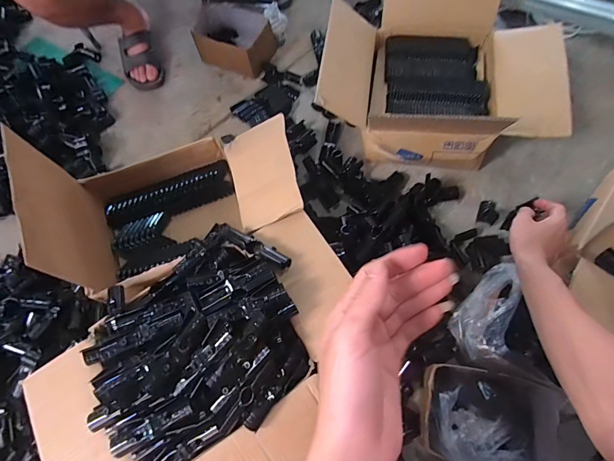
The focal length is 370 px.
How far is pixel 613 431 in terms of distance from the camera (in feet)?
1.224

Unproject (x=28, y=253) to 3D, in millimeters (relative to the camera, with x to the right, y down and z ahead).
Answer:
(-409, 34, 548)

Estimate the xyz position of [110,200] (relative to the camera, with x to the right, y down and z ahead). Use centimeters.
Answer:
(-45.4, -7.1, 86.0)

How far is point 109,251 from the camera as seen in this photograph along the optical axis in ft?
2.711

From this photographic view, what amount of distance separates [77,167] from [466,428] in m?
1.067

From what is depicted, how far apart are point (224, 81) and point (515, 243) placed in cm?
86.2

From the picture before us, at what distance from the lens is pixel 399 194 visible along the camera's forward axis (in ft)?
2.783

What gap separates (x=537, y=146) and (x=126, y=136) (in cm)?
104.2

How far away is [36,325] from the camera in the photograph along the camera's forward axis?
0.745 metres

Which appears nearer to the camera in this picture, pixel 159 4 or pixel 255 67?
pixel 255 67

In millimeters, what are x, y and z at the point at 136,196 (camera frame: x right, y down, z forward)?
(-404, -81, 877)

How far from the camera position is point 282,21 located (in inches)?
41.37

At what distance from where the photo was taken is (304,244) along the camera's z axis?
2.229 ft

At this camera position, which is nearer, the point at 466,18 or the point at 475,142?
the point at 475,142

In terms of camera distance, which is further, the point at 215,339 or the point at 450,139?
the point at 450,139

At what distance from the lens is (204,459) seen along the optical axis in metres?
0.577

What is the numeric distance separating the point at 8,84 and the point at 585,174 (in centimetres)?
145.7

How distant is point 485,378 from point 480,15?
30.89 inches

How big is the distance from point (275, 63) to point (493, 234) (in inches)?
29.36

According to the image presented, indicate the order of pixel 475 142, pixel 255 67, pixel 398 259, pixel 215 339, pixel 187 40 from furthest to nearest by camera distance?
pixel 187 40 → pixel 255 67 → pixel 475 142 → pixel 215 339 → pixel 398 259

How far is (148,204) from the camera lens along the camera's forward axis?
88.3cm

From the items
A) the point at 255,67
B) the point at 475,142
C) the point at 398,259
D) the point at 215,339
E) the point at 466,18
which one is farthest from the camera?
the point at 255,67

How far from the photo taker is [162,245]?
845mm
